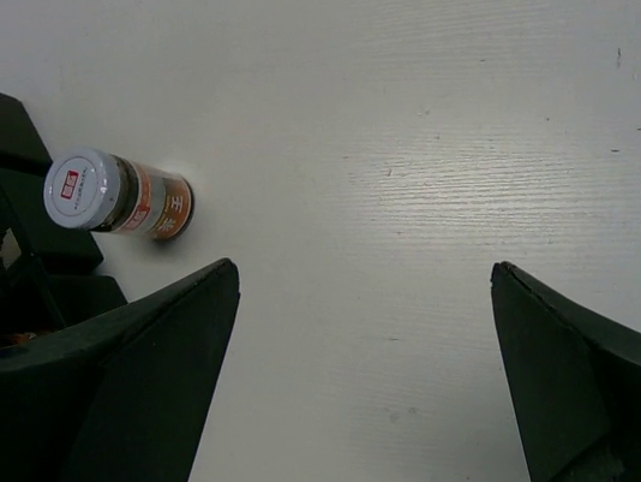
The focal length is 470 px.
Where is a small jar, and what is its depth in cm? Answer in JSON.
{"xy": [97, 190], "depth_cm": 33.4}
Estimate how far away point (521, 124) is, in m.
0.349
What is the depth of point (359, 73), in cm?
39.3
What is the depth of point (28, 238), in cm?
37.7
